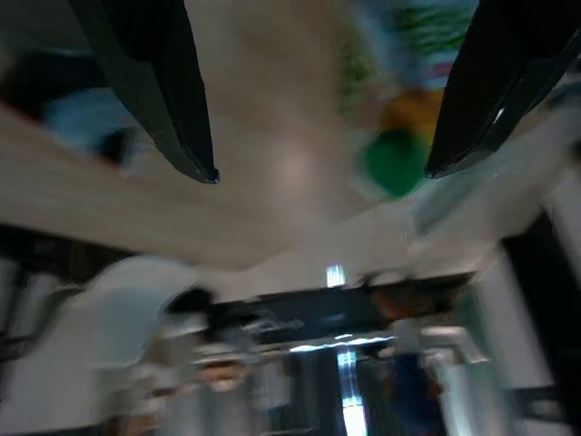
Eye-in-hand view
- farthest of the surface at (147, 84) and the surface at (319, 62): The surface at (319, 62)
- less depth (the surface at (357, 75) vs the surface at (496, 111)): The surface at (496, 111)
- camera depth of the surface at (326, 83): 15.0 in
